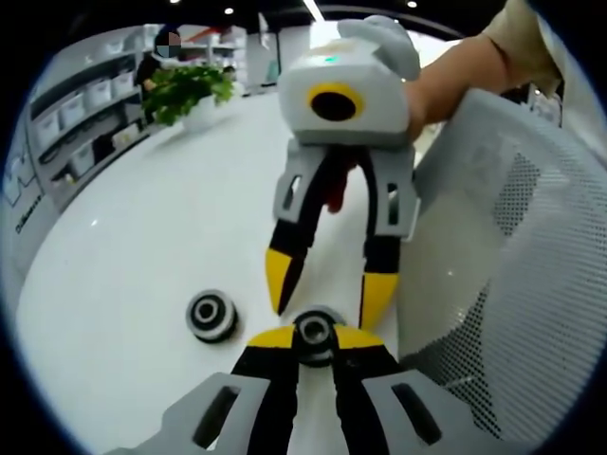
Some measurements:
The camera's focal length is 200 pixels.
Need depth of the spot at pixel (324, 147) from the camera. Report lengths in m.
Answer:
0.132 metres
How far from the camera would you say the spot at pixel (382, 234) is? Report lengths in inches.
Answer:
4.5 inches
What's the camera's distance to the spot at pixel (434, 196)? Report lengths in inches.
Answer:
7.5 inches
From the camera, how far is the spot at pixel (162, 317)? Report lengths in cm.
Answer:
13.9 centimetres
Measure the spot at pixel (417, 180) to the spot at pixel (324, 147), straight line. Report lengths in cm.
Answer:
13.7 centimetres
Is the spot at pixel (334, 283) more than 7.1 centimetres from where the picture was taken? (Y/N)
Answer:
Y
